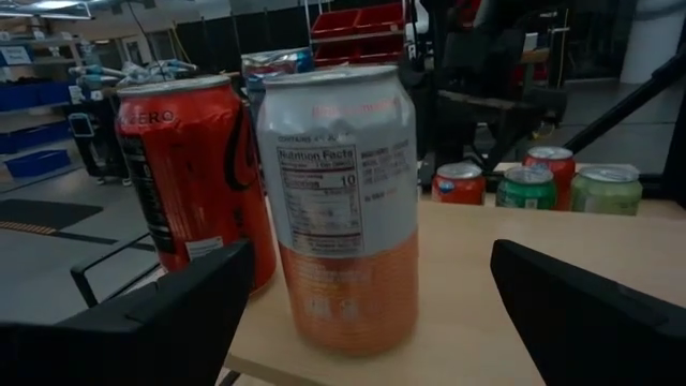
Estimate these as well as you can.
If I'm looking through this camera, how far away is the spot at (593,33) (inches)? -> About 184.5 in.
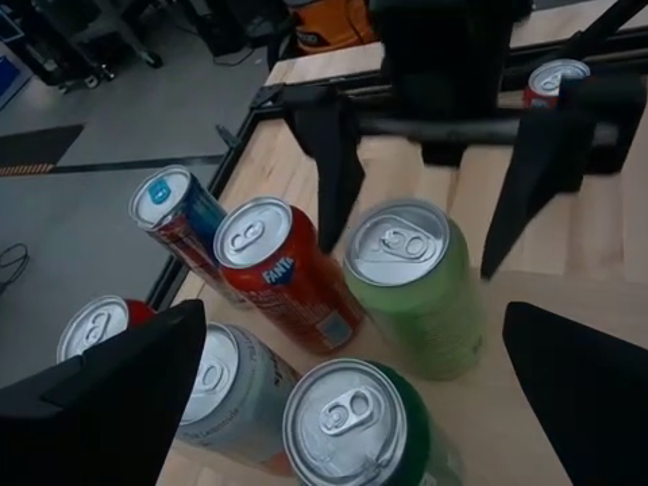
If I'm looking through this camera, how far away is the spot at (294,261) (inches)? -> About 10.1 in.
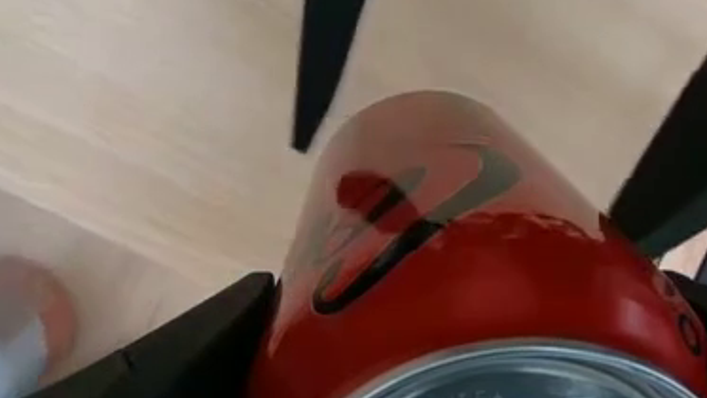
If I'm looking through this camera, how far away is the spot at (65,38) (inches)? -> About 7.6 in.
